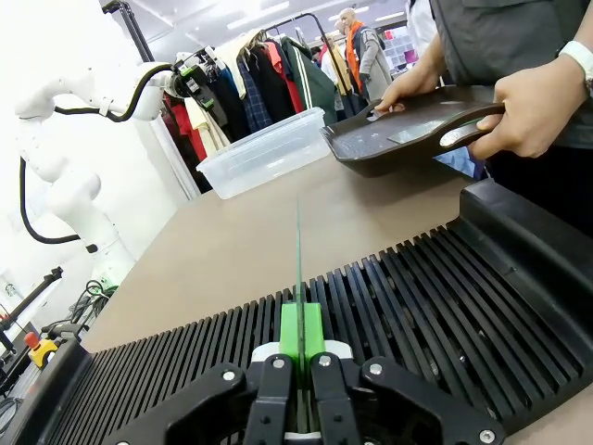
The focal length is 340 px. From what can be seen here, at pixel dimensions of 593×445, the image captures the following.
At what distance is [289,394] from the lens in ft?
0.330

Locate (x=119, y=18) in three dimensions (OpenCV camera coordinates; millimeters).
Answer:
(-1301, -1544, 1822)

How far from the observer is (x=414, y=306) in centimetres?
21.1

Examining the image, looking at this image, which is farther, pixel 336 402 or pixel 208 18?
pixel 208 18

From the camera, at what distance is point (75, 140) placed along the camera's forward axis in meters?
1.745

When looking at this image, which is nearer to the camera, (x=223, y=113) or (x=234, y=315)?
(x=234, y=315)

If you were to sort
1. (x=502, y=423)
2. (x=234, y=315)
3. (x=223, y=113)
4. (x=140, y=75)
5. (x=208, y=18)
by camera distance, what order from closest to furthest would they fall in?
(x=502, y=423), (x=234, y=315), (x=140, y=75), (x=223, y=113), (x=208, y=18)

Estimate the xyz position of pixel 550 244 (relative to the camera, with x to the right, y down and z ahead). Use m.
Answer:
(0.157, 0.008, 0.165)

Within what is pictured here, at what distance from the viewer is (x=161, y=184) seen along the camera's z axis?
1908 mm

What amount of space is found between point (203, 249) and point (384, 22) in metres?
8.779

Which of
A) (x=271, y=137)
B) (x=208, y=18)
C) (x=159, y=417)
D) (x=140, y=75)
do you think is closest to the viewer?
(x=159, y=417)

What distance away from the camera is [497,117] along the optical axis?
283mm

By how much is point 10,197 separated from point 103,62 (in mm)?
1842

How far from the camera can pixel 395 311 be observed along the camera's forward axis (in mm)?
215

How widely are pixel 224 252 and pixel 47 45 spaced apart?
219.5cm

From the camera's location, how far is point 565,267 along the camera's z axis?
14.6 cm

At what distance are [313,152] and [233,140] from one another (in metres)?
1.317

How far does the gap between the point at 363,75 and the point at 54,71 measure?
2.990m

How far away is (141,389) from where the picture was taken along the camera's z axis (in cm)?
22.8

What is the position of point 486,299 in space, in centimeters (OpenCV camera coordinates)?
(12.4, 4.5, 19.2)

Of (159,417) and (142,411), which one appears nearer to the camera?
(159,417)

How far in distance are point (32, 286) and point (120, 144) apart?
3.423ft

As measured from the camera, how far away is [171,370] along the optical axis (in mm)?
240
